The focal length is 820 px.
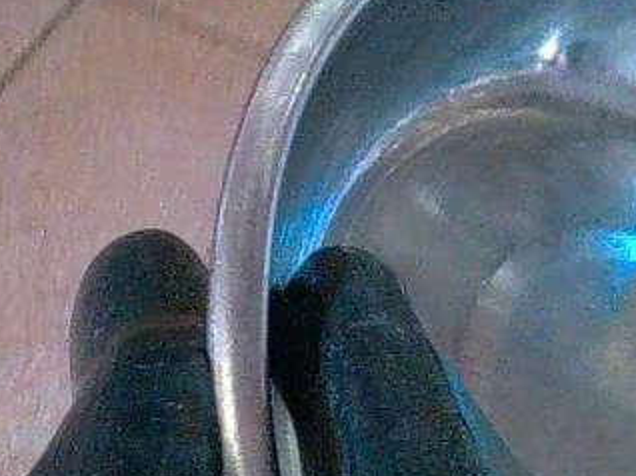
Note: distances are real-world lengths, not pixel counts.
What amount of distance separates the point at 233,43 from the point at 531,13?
7.5 centimetres

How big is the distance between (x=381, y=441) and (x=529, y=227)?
0.304 ft

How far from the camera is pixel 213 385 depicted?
68 millimetres

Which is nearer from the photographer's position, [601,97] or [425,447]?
[425,447]

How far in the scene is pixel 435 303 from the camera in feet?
0.436

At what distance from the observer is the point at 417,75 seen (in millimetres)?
131

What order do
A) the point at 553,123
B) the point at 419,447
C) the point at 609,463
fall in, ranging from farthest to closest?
the point at 553,123 > the point at 609,463 > the point at 419,447

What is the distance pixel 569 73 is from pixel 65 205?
0.095 metres

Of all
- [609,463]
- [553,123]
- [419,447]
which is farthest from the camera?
[553,123]

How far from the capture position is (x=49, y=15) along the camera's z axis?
0.179 metres

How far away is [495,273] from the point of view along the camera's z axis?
0.142 metres

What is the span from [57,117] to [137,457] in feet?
0.384

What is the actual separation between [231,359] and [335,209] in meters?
0.058

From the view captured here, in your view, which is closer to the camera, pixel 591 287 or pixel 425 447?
pixel 425 447

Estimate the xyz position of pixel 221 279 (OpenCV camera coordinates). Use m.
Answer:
(-0.009, 0.004, 0.075)

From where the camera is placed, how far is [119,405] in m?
0.063

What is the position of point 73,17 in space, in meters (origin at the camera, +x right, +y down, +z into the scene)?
(-0.057, -0.051, 0.181)

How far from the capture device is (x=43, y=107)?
162 mm

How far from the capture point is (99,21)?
18.3cm

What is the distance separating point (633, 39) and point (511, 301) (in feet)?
0.172

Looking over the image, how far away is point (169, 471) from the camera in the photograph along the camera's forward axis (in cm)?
5.9

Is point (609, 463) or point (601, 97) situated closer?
point (609, 463)

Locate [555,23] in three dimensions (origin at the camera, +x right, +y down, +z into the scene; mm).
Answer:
(40, -37, 144)
